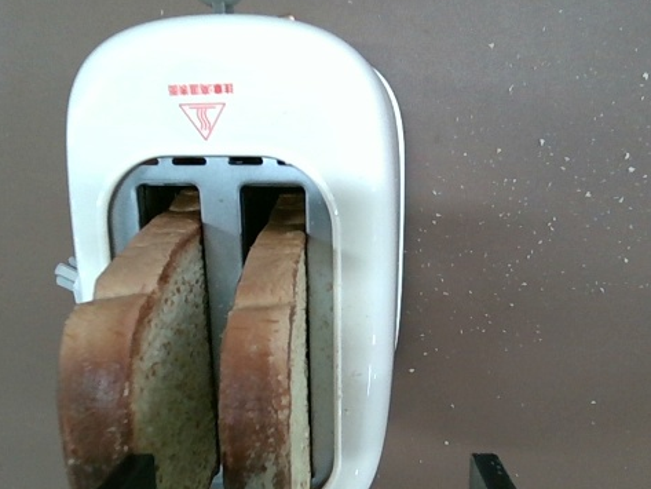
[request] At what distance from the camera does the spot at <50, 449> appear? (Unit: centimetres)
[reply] Its depth is about 43.6 centimetres.
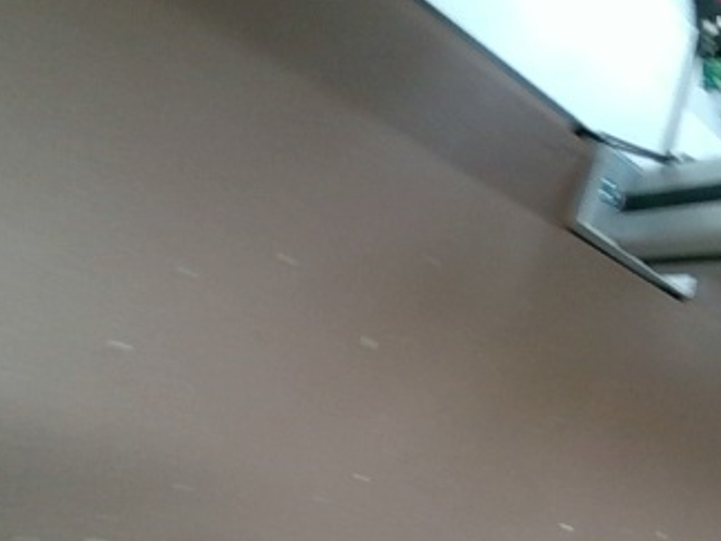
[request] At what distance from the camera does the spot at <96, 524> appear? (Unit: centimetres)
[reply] Its depth is about 26.7 centimetres.
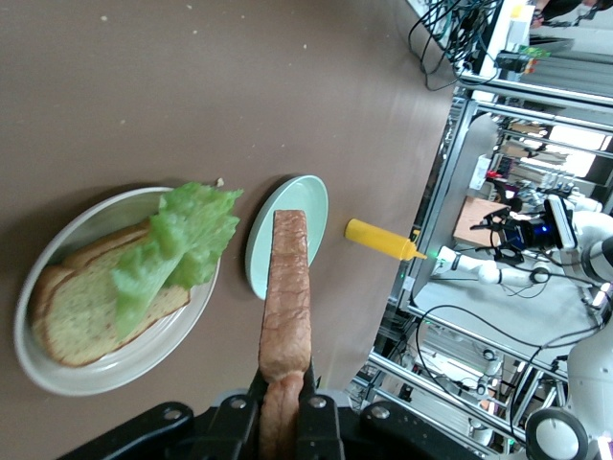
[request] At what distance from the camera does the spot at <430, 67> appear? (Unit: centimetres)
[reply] Its depth is about 95.4 centimetres.
